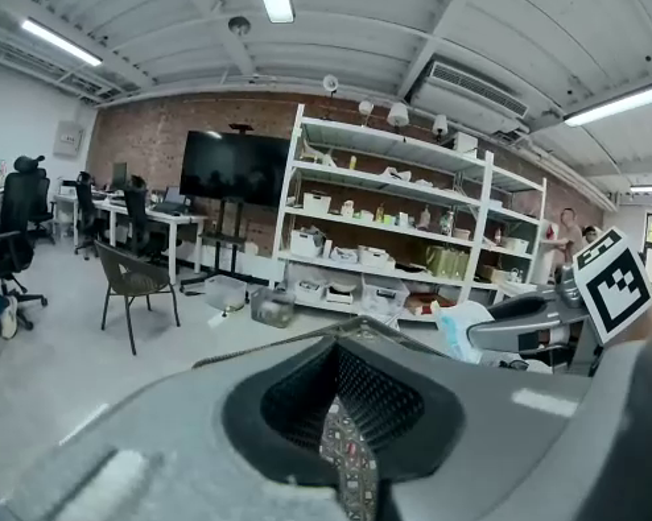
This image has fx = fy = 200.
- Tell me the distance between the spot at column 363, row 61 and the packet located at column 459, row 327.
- Straight line: 268.2 centimeters.
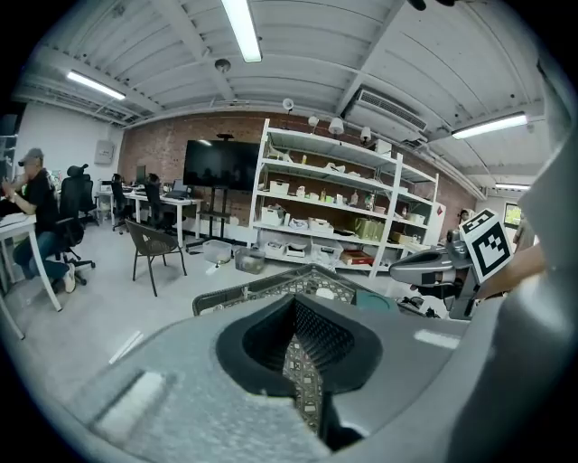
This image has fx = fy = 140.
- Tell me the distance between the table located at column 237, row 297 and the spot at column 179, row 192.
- Straight line: 236.6 centimeters.
